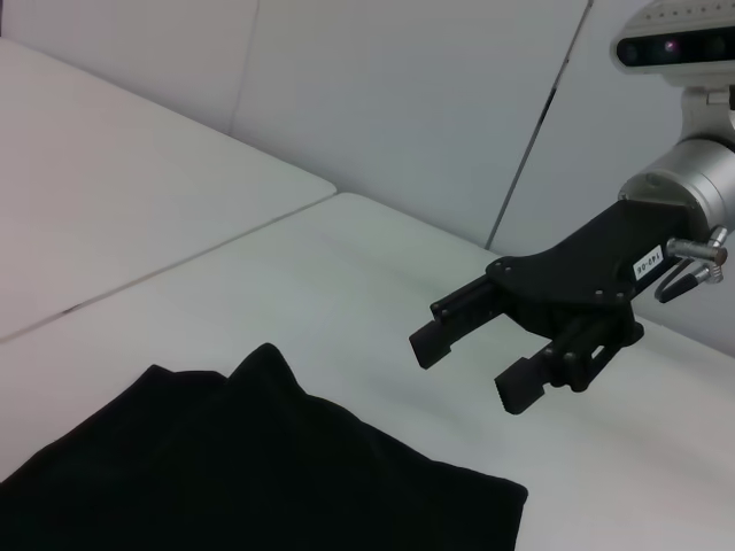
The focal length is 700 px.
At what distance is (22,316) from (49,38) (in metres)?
0.667

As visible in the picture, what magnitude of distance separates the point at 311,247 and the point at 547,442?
0.298 meters

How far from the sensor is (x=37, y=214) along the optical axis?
1.905 ft

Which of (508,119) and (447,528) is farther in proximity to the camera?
(508,119)

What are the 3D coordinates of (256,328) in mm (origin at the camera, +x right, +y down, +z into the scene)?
(-78, 37, 532)

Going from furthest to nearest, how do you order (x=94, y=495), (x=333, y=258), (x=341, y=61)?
(x=341, y=61)
(x=333, y=258)
(x=94, y=495)

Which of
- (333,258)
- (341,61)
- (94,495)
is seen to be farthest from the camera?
(341,61)

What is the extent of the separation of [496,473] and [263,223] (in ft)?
1.174

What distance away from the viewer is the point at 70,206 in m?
0.611

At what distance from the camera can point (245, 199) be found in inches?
29.30

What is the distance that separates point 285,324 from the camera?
55.2 cm

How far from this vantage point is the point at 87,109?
0.835 meters

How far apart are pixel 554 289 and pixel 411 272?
13.55 inches

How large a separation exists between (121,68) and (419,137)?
0.428m

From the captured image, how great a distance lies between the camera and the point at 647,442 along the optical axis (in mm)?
559

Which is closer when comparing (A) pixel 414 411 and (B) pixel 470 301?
(B) pixel 470 301

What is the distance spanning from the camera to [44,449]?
1.199 ft

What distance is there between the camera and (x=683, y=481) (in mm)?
525

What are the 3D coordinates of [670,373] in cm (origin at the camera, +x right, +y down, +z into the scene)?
(30.2, 9.2, 68.7)

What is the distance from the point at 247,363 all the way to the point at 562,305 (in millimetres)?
216

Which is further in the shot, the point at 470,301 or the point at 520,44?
the point at 520,44

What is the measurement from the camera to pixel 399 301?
648mm

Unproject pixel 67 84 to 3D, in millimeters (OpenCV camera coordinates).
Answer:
(-370, -248, 895)
